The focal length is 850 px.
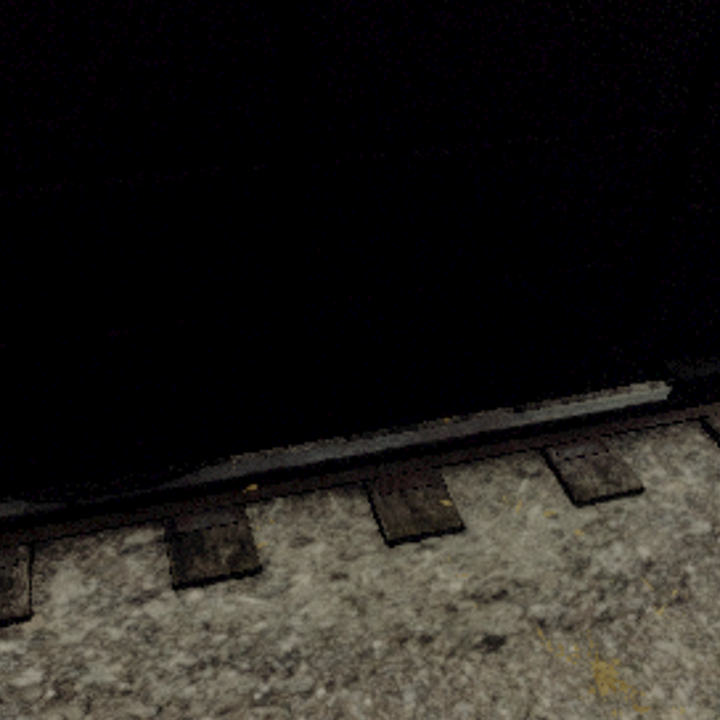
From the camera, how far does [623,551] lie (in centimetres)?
433

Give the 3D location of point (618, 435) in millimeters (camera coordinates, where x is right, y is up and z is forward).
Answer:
(1485, -429, 4936)

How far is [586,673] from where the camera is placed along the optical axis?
3.94m

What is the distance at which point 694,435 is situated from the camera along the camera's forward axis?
4.97m

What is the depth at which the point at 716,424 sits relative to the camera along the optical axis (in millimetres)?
4967

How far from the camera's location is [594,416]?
4.76 m

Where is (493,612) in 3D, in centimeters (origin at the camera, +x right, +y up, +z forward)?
(63, -119, 407)

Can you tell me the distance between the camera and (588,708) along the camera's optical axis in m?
3.80

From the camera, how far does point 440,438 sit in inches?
177

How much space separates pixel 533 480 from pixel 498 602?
780 mm

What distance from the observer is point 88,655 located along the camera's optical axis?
12.2ft

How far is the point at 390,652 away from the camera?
3906mm

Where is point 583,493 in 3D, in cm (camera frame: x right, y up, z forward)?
(117, -69, 450)

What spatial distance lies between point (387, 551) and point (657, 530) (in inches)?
55.6
